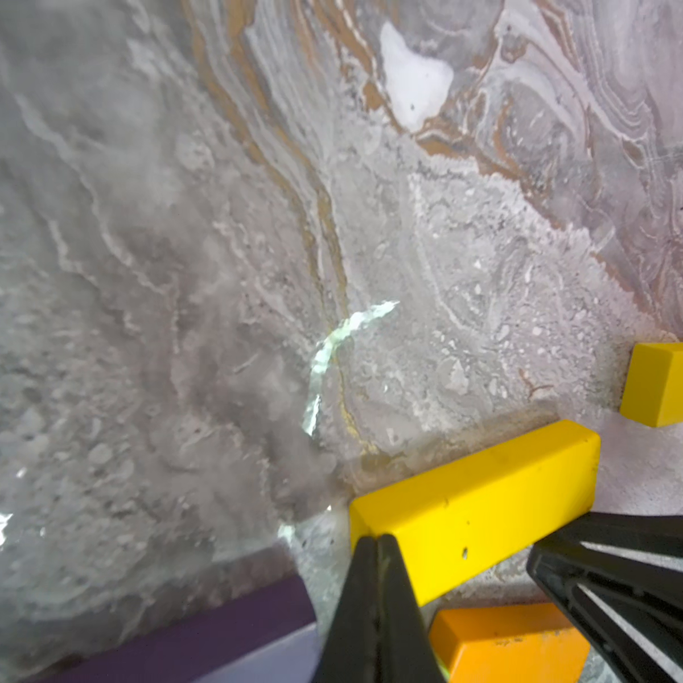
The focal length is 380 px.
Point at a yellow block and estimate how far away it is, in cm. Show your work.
Pixel: (470, 510)
Edge pixels: (462, 458), (502, 559)
Span in pixels = √((502 − 462)² + (559 − 458)²) = 109 px
Physical span ≈ 3.3 cm
Distance from the camera = focal length × physical span / span in pixels = 380 × 3.3 / 109 = 11.5 cm
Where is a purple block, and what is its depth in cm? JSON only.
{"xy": [197, 648], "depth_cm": 8.4}
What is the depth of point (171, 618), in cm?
8.9
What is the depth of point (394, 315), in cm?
10.1
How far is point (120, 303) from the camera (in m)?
0.072
